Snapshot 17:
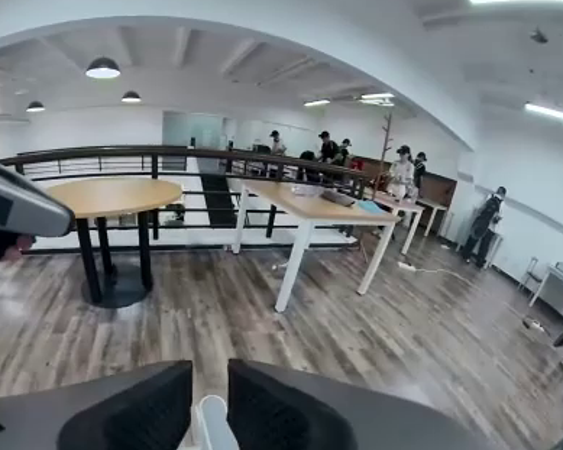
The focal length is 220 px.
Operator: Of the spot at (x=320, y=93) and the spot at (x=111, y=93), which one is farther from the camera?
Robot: spot at (x=320, y=93)
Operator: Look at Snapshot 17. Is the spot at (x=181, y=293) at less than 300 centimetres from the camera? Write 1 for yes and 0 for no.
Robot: 1
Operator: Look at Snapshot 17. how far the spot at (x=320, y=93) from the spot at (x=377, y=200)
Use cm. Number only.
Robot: 555
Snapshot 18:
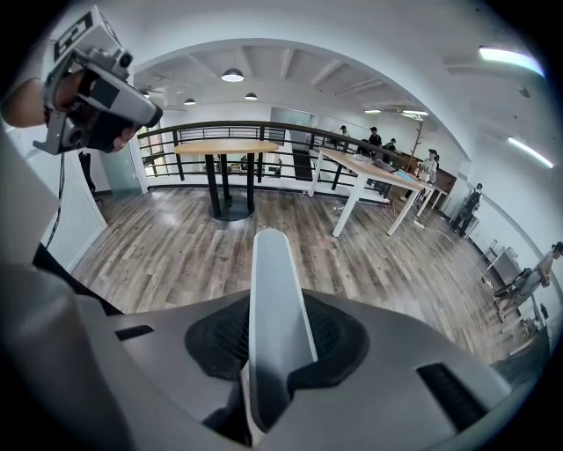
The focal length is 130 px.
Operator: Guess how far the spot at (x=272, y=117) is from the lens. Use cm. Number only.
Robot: 569
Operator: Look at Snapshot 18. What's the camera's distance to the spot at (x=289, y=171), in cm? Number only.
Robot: 243
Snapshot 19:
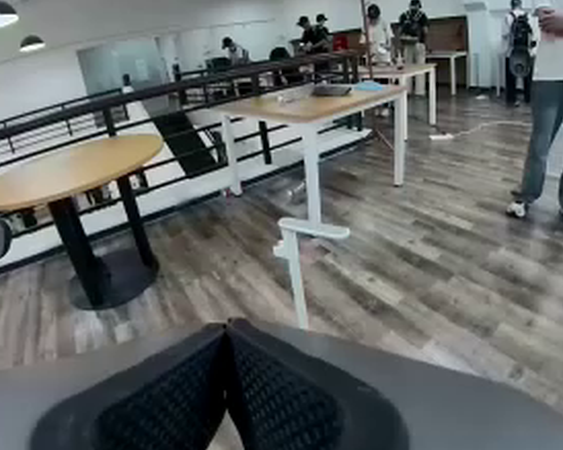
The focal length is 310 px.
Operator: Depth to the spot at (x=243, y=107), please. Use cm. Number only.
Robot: 203
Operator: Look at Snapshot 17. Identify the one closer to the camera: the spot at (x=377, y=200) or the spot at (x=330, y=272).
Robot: spot at (x=330, y=272)
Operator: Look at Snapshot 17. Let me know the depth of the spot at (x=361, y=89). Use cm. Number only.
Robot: 584
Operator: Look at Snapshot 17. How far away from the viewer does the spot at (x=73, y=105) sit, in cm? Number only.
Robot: 420
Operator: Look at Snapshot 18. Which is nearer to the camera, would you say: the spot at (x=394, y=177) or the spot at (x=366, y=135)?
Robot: spot at (x=394, y=177)
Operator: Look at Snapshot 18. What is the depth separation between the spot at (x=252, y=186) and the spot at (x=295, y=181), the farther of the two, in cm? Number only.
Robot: 84
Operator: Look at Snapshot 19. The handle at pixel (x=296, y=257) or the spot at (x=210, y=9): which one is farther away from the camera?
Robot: spot at (x=210, y=9)
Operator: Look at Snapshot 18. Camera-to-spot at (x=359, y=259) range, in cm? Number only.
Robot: 116
